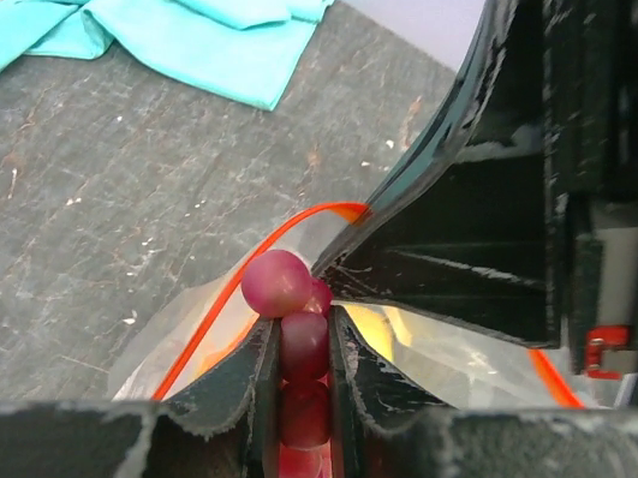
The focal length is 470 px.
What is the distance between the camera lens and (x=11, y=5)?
0.485 metres

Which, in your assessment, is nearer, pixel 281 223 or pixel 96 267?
pixel 96 267

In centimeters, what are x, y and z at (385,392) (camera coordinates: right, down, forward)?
(1.2, 2.7, 8.1)

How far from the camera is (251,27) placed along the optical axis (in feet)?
1.913

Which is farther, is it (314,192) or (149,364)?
(314,192)

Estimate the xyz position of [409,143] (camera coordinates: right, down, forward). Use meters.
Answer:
(0.103, -0.109, 0.541)

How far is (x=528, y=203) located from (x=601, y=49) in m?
0.043

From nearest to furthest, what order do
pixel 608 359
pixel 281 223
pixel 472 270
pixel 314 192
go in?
pixel 608 359, pixel 472 270, pixel 281 223, pixel 314 192

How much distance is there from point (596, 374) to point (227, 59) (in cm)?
52.2

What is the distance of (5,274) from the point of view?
0.366m

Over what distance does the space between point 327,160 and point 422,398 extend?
437 millimetres

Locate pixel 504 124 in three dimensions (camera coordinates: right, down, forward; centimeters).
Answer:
(3.7, -2.3, 9.6)

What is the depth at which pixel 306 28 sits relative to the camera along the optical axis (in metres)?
0.610

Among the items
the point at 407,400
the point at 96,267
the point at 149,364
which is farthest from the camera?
the point at 96,267

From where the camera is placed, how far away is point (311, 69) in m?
0.576

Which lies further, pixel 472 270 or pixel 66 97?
pixel 66 97

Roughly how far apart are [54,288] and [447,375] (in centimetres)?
33.2

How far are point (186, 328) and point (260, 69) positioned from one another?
1.054 feet

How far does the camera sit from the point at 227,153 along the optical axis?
1.573 ft

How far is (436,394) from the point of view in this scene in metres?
0.388

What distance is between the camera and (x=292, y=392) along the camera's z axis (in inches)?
4.55

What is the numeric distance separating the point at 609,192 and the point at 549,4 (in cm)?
3.8

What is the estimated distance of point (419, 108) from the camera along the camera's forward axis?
578 mm
